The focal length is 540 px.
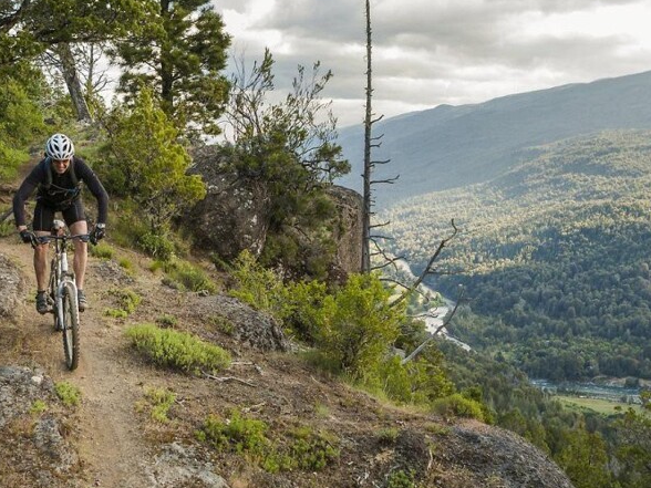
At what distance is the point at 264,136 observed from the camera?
2244cm

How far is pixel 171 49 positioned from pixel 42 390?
2198 cm

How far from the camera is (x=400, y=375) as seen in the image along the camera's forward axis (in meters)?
12.1

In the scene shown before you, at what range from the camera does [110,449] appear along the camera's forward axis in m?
6.17

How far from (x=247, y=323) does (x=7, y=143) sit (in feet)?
52.8

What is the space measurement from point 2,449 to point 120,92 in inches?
1011

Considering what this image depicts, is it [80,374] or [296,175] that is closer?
[80,374]

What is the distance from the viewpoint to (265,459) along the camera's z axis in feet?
21.7

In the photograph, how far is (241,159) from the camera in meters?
21.8

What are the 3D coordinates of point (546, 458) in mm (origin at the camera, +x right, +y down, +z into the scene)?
(3645, 3554, 9043)

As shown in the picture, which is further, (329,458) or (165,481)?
(329,458)

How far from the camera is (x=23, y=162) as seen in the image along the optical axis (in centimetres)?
2094

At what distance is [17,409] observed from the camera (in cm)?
625

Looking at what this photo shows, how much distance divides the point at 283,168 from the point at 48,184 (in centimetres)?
1481

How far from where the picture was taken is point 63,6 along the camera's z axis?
14567 mm

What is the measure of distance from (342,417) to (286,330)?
5724 mm

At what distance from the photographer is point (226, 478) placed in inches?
241

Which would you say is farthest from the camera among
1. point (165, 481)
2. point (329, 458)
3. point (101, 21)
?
point (101, 21)

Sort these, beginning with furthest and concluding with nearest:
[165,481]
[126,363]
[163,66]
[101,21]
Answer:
1. [163,66]
2. [101,21]
3. [126,363]
4. [165,481]

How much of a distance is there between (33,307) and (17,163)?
12531 mm

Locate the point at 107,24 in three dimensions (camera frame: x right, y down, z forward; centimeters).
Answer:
(-630, -634, 1543)

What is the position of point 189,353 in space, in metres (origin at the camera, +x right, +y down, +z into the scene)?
(-2.28, 1.84, 8.98)

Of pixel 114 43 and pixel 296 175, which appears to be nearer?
pixel 114 43
